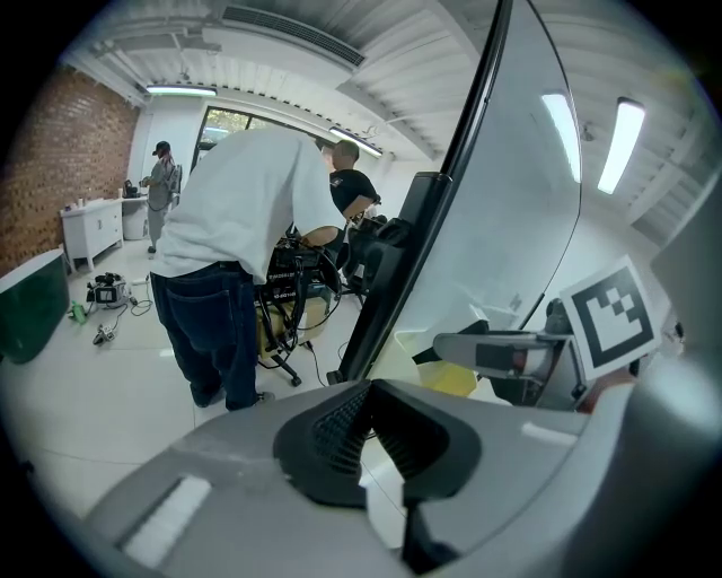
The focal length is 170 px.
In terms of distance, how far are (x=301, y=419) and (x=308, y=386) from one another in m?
1.129

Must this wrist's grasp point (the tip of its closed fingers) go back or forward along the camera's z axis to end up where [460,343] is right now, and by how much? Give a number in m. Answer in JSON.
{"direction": "forward", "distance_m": 0.034}

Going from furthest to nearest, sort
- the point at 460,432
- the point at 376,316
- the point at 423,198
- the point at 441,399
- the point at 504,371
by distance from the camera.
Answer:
the point at 376,316, the point at 423,198, the point at 504,371, the point at 441,399, the point at 460,432

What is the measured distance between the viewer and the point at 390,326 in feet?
0.630

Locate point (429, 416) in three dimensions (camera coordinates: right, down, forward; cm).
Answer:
(2.7, 5.1, 5.7)

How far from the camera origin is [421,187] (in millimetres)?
144

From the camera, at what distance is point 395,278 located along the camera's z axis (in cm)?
17.3

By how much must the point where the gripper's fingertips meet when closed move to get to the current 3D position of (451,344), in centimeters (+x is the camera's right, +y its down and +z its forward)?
(7.9, 0.0, 4.2)

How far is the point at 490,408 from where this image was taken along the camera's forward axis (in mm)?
54

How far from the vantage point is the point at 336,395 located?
7.7 centimetres

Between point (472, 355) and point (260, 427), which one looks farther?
point (472, 355)

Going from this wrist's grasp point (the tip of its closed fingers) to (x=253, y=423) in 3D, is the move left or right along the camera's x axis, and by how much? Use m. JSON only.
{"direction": "left", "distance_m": 0.048}

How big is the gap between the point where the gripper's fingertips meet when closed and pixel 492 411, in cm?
7.4

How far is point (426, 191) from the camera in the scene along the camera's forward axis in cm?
13.9

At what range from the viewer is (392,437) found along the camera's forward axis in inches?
2.98

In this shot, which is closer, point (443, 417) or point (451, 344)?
point (443, 417)

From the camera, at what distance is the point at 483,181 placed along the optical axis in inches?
6.00

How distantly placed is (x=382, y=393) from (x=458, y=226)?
7.03 inches

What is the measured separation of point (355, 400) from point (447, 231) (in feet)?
0.566

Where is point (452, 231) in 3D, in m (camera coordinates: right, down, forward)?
(0.098, -0.063, 0.168)

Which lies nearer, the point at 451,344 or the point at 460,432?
the point at 460,432

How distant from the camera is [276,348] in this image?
2.378 feet

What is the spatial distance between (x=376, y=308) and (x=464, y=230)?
0.137m

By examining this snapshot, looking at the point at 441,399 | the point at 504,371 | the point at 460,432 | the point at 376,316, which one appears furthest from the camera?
the point at 376,316

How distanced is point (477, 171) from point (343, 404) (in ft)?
0.786

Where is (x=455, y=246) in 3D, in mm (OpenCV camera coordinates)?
(106, -50, 180)

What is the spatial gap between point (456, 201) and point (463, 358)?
0.154 metres
